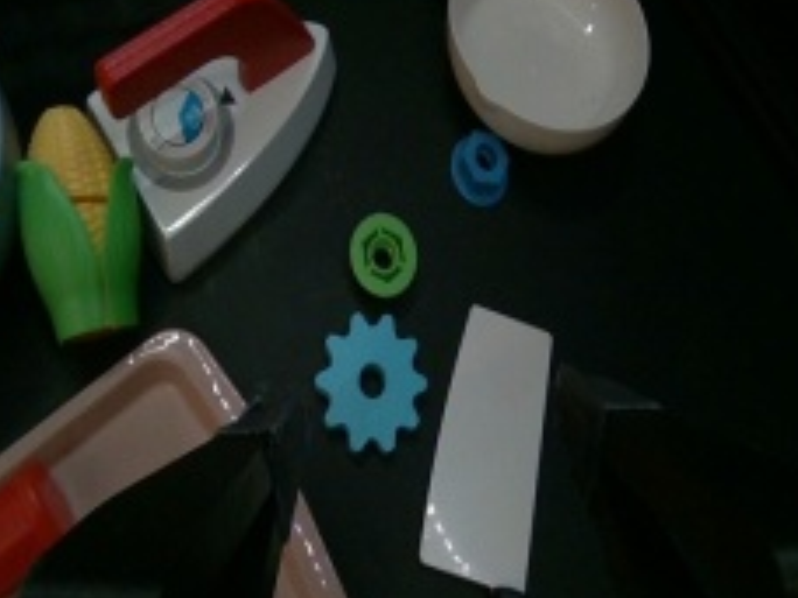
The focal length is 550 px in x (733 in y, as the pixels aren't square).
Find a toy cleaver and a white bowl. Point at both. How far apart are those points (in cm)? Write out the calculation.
Toy cleaver: pixel (498, 505), depth: about 26.3 cm
White bowl: pixel (547, 40), depth: about 33.0 cm
Gap in the image plane: about 20.0 cm
Depth gap = 33.0 - 26.3 = 6.7 cm
Total distance = sqrt(gap in the image plane^2 + depth gap^2) = sqrt(20.0^2 + 6.7^2) = 21.1 cm
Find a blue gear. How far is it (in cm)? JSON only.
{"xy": [372, 386], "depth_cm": 26.7}
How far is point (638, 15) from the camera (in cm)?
31.7
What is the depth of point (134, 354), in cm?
23.9
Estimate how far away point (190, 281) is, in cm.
26.5
